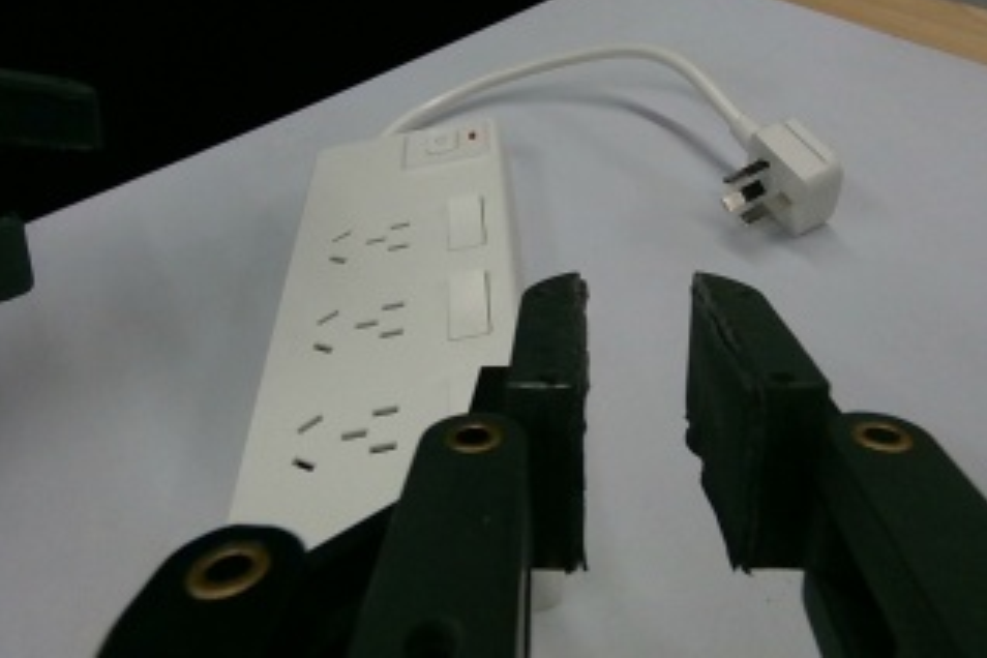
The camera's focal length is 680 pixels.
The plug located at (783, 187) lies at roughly 9.9 inches from the camera.
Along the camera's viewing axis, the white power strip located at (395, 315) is 9.0 inches out.
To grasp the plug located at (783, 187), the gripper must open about 1.4 inches.
